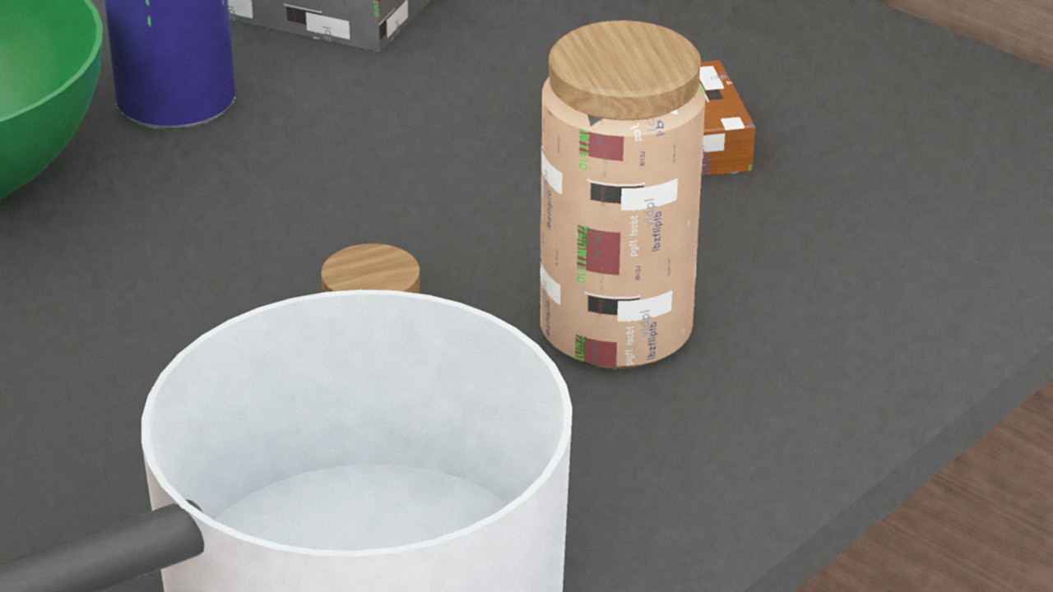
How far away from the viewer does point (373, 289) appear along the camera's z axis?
1.107 metres

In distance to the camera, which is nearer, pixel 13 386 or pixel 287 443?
pixel 287 443

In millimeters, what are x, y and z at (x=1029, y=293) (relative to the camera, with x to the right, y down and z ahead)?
(249, -1, 1163)

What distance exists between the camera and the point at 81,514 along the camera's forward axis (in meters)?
1.024

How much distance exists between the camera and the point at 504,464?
1.015 m

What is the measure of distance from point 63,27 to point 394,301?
0.363 metres

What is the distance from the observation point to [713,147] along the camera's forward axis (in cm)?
124.1

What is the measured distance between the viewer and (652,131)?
1.032m

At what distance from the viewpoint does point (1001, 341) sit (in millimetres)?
1130

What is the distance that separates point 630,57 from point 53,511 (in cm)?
32.4

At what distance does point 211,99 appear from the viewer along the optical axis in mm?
1283

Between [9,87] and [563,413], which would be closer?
[563,413]

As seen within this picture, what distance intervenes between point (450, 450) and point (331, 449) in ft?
0.174

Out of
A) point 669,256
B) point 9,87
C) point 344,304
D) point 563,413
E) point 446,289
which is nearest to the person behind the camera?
point 563,413

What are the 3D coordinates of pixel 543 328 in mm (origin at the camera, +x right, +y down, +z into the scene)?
(8, 16, 1123)

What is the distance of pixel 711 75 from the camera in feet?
4.203

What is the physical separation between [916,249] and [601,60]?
0.780 ft

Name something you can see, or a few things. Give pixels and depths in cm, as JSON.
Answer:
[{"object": "pot", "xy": [341, 459], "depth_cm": 104.3}]
